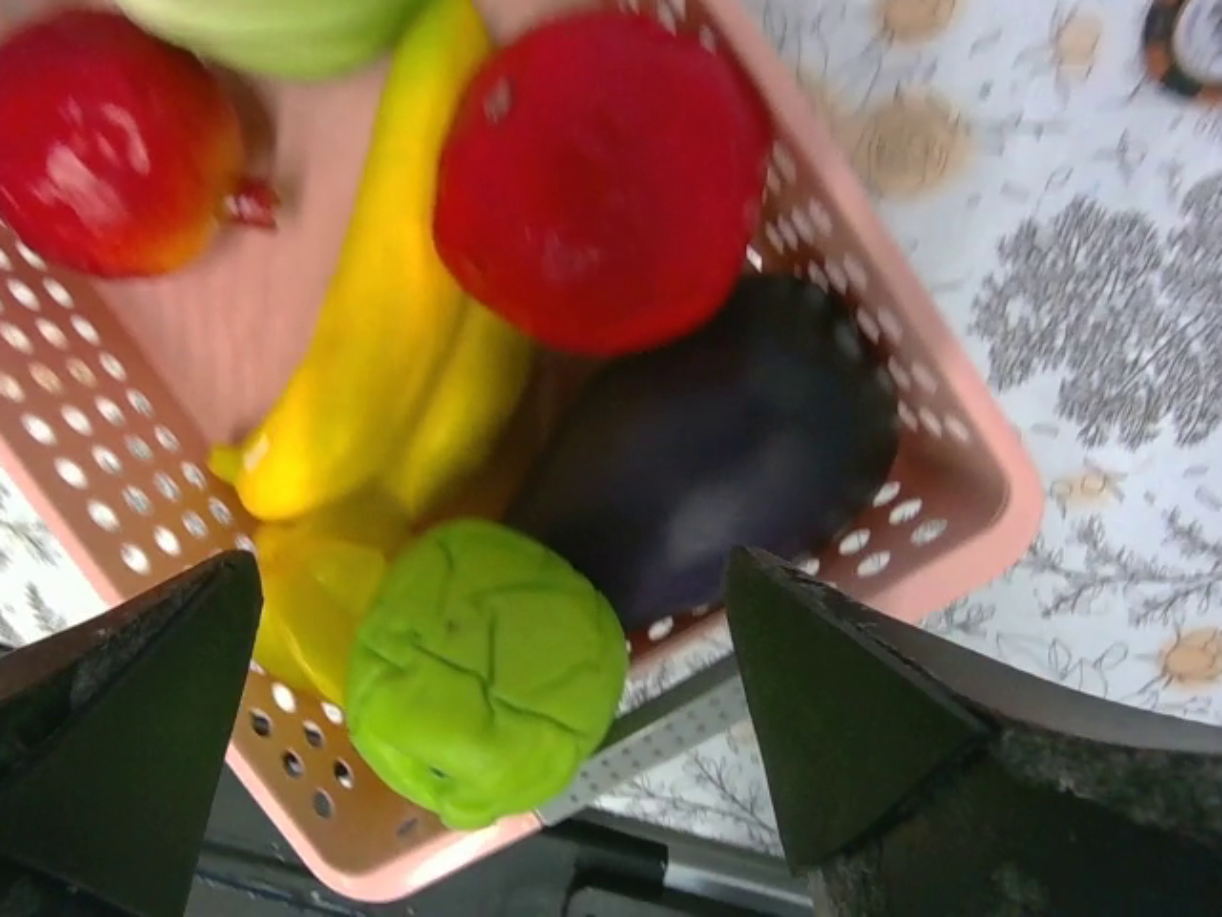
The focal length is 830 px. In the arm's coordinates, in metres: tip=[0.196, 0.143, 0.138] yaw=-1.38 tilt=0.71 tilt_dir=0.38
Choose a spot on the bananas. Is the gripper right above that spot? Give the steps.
Bananas: at (375, 363)
Spot straight below the gripper: (541, 484)
Gap right in the image ≈ -0.040 m
Gap up in the image ≈ 0.033 m
Image right, in the arm's axes = (cos(yaw), sin(yaw)) = (cos(-1.38), sin(-1.38)) = (0.190, -0.982)
Image up, in the arm's axes = (-sin(yaw), cos(yaw)) = (0.982, 0.190)
Move = gap right * image right + gap up * image up = -0.040 * (0.190, -0.982) + 0.033 * (0.982, 0.190) = (0.025, 0.046) m
Goal = tip + move = (0.196, 0.143) + (0.025, 0.046) = (0.221, 0.189) m
Distance to move = sqrt(0.025^2 + 0.046^2) = 0.052 m
Lined up (within 0.02 m)? 0.052 >= 0.02, so no
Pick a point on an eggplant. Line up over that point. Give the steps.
Eggplant: at (718, 449)
Spot straight below the gripper: (541, 484)
Gap right in the image ≈ 0.045 m
Gap up in the image ≈ 0.014 m
Image right, in the arm's axes = (cos(yaw), sin(yaw)) = (cos(-1.38), sin(-1.38)) = (0.190, -0.982)
Image up, in the arm's axes = (-sin(yaw), cos(yaw)) = (0.982, 0.190)
Move = gap right * image right + gap up * image up = 0.045 * (0.190, -0.982) + 0.014 * (0.982, 0.190) = (0.022, -0.042) m
Goal = tip + move = (0.196, 0.143) + (0.022, -0.042) = (0.218, 0.101) m
Distance to move = sqrt(0.022^2 + (-0.042)^2) = 0.047 m
Lined up before moving (within 0.02 m)? 0.047 >= 0.02, so no
